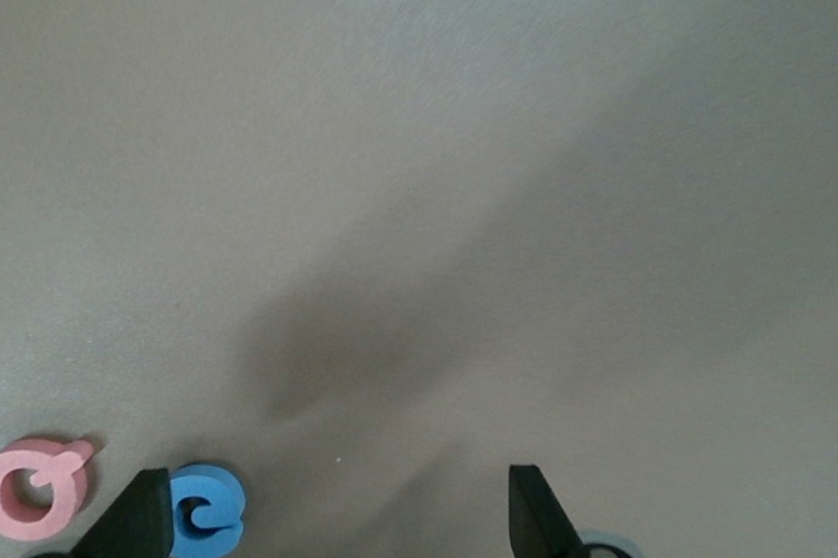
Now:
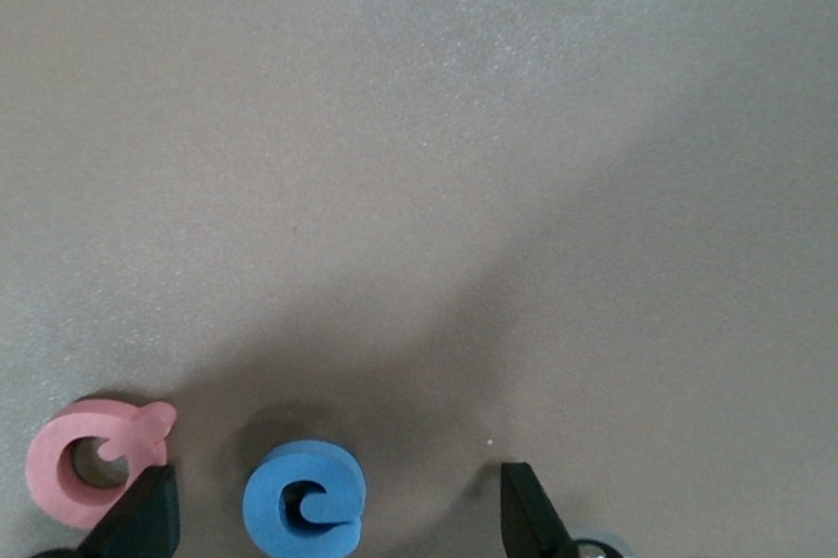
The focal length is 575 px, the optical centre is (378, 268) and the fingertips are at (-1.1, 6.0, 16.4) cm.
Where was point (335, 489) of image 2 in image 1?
[217, 501]
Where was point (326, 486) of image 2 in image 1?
[210, 499]
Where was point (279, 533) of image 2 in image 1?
[176, 538]
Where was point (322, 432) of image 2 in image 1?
[211, 457]
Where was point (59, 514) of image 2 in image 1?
[3, 530]
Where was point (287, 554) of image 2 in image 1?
[184, 553]
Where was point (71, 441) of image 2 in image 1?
[9, 472]
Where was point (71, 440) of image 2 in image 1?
[9, 471]
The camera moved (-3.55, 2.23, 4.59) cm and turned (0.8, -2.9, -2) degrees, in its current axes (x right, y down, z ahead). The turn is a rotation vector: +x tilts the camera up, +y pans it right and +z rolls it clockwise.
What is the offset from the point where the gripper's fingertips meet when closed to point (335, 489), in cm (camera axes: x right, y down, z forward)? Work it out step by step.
In image 1: (217, 501)
Lens distortion: small
With the camera's turn undone = (217, 501) rotated by (-0.8, 2.9, 2) degrees = (239, 502)
Disparity in x = 239 − 335 = -96 px
Pixels from centre = 239 − 378 = -139 px
Depth = (focal length × move right − pixels from centre × move ahead) / disparity = (575 × (-3.55) − (-139) × 4.59) / (-96) = (-2041.25 − (-638.01)) / (-96) = -1403.24 / (-96) = 14.6 cm
Right of the camera = (x − centre x) × depth / focal length = (335 − 378) × 14.6 / 575 = -1.1 cm
Down from the camera = (y − centre y) × depth / focal length = (489 − 268) × 14.6 / 575 = 5.6 cm
Offset = (right, down, depth) − fingertips = (-1.1, 5.6, 14.6) − (-1.1, 6.0, 16.4) = (0.0, -0.4, -1.8) cm
Is that point where the fingertips would close? yes
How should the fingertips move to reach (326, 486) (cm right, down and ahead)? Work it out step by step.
In image 1: (210, 499)
Lens distortion: small
With the camera's turn undone = (210, 499) rotated by (-0.8, 2.9, 2) degrees = (232, 500)
Disparity in x = 232 − 326 = -94 px
Pixels from centre = 232 − 378 = -146 px
Depth = (focal length × move right − pixels from centre × move ahead) / disparity = (575 × (-3.55) − (-146) × 4.59) / (-94) = (-2041.25 − (-670.14)) / (-94) = -1371.11 / (-94) = 14.6 cm
Right of the camera = (x − centre x) × depth / focal length = (326 − 378) × 14.6 / 575 = -1.3 cm
Down from the camera = (y − centre y) × depth / focal length = (486 − 268) × 14.6 / 575 = 5.5 cm
Offset = (right, down, depth) − fingertips = (-1.3, 5.5, 14.6) − (-1.1, 6.0, 16.4) = (-0.2, -0.5, -1.8) cm
Is that point where the fingertips would close? yes
